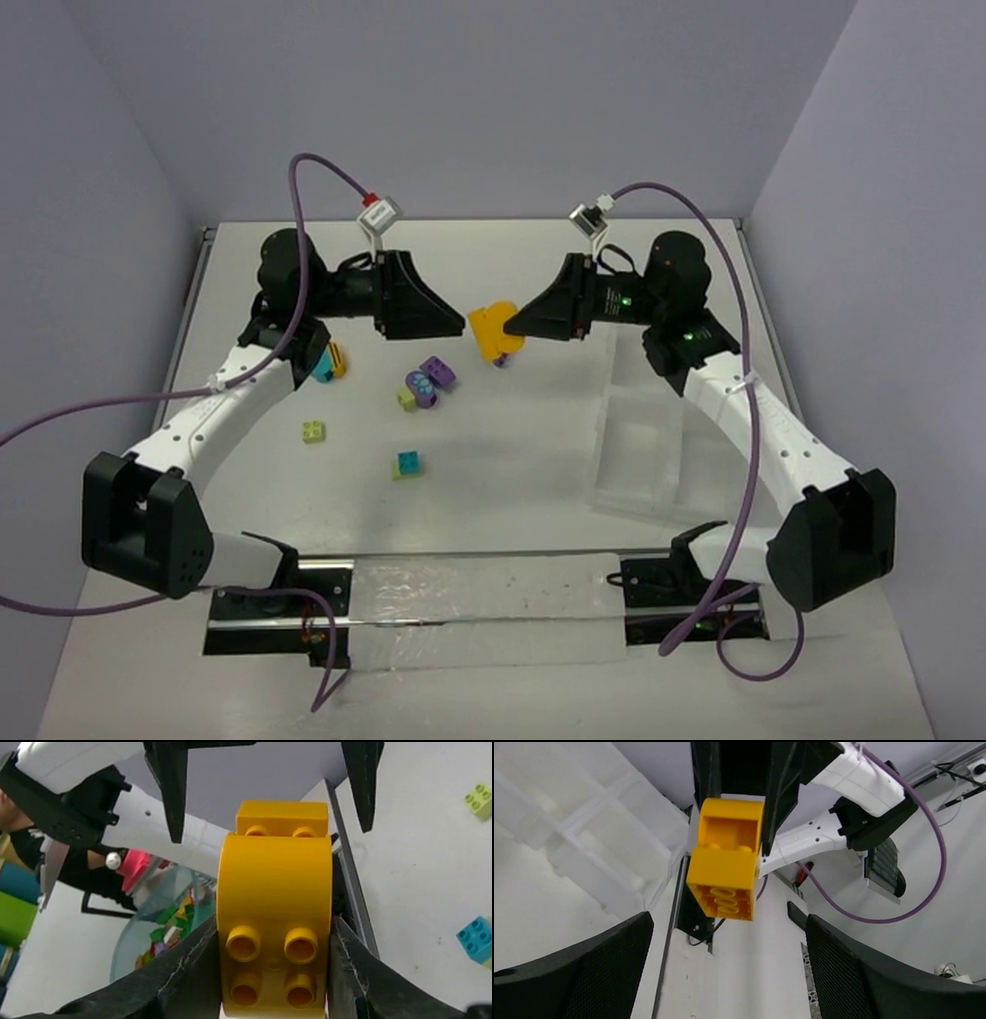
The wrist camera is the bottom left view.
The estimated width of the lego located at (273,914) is 0.033 m.
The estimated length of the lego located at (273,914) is 0.075 m.
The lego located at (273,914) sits 0.128 m from the camera.
